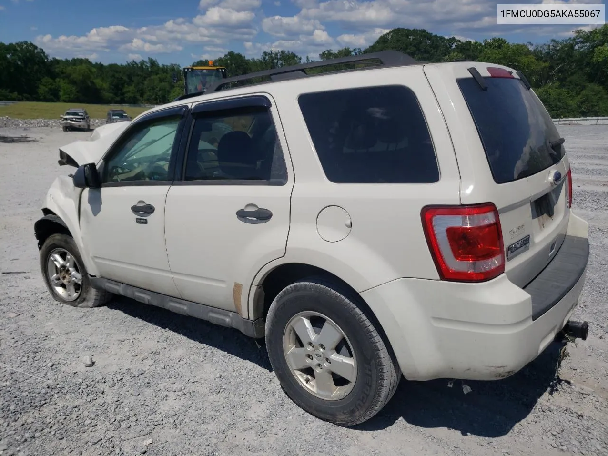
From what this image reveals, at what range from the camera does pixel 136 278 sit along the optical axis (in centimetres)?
402

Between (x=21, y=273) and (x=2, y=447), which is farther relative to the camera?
(x=21, y=273)

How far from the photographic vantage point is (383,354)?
266 centimetres

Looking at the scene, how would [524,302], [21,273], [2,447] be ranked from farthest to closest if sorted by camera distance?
[21,273] > [2,447] > [524,302]

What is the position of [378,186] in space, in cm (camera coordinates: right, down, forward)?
(39, -22, 261)

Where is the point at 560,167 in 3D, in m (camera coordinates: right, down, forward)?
(1.68, -0.40, 3.29)

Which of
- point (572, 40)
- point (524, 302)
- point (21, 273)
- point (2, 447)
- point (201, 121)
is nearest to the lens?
point (524, 302)

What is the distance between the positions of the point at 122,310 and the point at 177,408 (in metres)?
1.91

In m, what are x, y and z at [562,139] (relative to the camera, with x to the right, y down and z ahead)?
(1.81, -0.62, 3.53)

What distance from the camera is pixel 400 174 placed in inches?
101

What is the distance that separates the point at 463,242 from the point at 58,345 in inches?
132

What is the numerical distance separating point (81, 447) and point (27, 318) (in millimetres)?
2228

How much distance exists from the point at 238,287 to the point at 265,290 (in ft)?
0.65

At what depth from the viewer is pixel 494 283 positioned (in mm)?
2410

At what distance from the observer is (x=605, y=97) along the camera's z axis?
54.2m

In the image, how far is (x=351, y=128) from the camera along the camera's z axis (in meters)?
2.78

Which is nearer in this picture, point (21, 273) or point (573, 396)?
point (573, 396)

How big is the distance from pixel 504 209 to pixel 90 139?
388 centimetres

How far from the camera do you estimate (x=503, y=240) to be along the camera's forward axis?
248 cm

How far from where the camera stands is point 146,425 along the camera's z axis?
304 centimetres

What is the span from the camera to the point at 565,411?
9.94ft

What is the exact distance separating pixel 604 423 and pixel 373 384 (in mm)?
1397

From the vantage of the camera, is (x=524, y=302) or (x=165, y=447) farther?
(x=165, y=447)
